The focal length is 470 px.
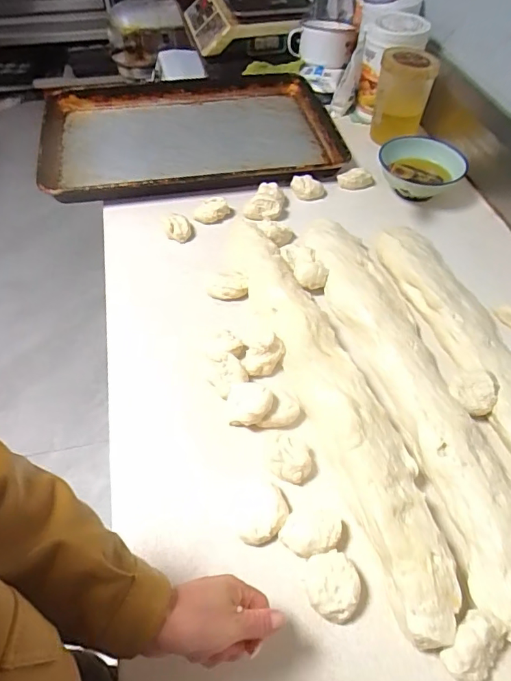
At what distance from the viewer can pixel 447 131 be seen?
1.157 meters

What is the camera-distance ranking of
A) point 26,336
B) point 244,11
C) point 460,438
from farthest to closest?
point 26,336 → point 244,11 → point 460,438

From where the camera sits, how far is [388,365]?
654mm

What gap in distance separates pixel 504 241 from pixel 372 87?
512mm

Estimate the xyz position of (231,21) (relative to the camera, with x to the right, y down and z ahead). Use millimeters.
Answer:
(-66, -859, 1266)

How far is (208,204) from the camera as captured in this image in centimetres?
88.3

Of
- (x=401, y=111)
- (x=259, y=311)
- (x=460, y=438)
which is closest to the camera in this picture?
(x=460, y=438)

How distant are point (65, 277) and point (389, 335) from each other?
158.5cm

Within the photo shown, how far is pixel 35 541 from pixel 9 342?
5.654ft

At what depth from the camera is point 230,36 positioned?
1.278 m

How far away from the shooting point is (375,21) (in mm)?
1032

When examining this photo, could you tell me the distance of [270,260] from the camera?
2.444ft

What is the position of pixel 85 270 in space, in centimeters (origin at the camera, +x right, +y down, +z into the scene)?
(-67.5, -27.6, 186.2)

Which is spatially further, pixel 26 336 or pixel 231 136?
pixel 26 336

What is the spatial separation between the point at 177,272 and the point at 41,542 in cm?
58.1

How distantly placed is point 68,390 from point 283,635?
1.363 meters

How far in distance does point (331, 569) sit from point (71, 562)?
27.8 centimetres

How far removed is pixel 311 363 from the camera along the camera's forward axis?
635 mm

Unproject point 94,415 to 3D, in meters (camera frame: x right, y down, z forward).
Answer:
(-0.546, 0.254, 1.590)

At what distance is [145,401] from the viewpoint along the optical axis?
756 mm

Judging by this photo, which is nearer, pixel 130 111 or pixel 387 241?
pixel 387 241

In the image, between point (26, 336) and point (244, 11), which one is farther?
point (26, 336)

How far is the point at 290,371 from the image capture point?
65.7 centimetres
